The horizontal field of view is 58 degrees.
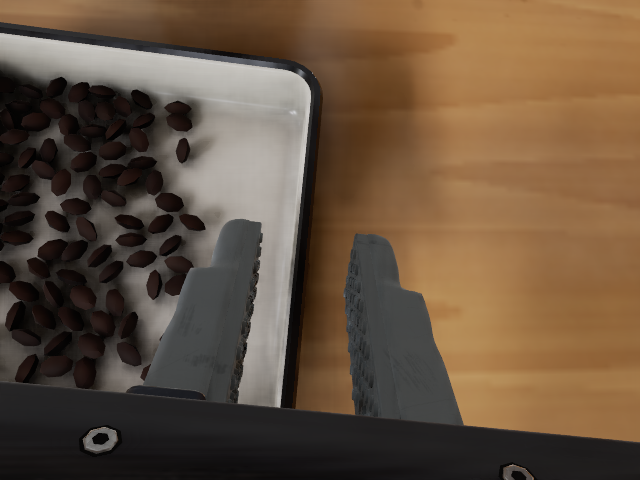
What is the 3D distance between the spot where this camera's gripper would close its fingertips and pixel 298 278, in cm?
0.6

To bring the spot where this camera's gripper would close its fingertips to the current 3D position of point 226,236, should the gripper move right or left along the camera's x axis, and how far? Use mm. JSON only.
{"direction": "left", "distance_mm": 19}

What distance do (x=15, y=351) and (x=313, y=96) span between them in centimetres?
12.2

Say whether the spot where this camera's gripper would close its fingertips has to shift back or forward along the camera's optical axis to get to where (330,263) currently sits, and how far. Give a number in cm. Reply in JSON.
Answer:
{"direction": "forward", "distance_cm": 3.3}

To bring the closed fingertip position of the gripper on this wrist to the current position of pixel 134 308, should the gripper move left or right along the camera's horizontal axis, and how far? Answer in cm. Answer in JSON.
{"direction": "left", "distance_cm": 5.4}

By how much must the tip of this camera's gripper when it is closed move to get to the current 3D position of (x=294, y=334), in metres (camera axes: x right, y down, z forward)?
(-0.003, 0.021, -0.005)

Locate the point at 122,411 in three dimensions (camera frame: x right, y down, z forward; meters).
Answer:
(-0.025, 0.021, 0.072)

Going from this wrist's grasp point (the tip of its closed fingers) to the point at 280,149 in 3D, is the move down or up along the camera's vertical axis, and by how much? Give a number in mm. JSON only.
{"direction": "up", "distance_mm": 38}

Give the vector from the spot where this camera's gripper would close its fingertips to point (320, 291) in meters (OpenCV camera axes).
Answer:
(0.005, 0.012, 0.029)

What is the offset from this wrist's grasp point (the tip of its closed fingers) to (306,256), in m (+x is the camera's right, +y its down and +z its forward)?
(0.000, 0.000, 0.005)

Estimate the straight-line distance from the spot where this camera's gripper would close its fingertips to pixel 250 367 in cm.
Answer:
4.0

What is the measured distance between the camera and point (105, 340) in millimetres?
176

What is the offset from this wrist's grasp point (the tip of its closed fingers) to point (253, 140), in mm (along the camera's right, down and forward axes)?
(-20, -41, 46)

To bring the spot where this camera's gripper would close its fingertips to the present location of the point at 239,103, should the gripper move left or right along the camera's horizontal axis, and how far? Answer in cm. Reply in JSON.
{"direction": "left", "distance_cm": 2.5}

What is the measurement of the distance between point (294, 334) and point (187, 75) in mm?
102

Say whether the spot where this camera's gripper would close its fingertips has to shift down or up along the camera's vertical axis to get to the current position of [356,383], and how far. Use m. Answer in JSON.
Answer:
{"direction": "down", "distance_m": 0.026}

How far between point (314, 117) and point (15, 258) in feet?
0.347

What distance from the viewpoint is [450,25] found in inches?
9.66

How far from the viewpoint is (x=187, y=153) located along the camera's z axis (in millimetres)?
198

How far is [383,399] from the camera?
0.100 m
